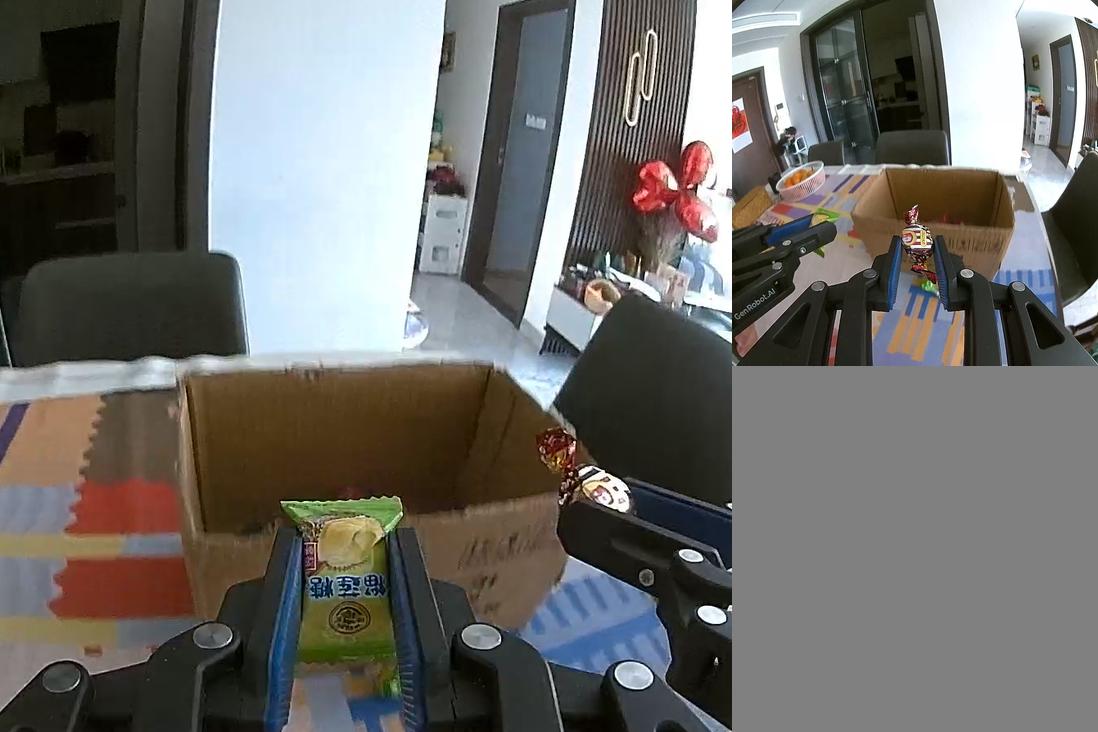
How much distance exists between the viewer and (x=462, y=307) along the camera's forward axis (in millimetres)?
3183

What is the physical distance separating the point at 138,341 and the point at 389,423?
50.2 cm

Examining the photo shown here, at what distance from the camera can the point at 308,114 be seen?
1.210 meters

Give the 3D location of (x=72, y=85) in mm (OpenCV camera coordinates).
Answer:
(-1905, -1935, 2562)

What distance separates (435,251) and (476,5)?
2001mm

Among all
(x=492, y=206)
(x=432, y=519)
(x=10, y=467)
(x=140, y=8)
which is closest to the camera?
(x=432, y=519)

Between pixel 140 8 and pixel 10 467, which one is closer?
pixel 10 467

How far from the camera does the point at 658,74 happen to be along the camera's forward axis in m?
1.989

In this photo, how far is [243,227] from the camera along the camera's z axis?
4.303ft

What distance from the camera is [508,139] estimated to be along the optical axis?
10.641 feet

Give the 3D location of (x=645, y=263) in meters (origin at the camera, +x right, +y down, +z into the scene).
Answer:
(1.544, -0.599, 2.449)

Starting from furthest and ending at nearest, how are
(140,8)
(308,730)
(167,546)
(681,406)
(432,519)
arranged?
1. (140,8)
2. (681,406)
3. (167,546)
4. (308,730)
5. (432,519)

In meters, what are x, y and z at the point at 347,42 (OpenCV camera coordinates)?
(-0.039, -0.862, 1.136)

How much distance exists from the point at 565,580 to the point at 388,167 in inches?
47.74

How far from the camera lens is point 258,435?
0.345m

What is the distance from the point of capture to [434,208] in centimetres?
350.3

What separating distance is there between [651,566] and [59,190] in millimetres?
3531

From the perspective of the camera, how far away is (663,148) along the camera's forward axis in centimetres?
221.1

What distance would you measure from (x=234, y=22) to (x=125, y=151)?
22.04 inches

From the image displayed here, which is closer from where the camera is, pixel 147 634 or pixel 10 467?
pixel 147 634

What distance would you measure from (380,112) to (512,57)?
2449mm

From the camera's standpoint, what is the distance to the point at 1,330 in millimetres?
1337

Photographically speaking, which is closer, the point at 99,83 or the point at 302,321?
the point at 302,321
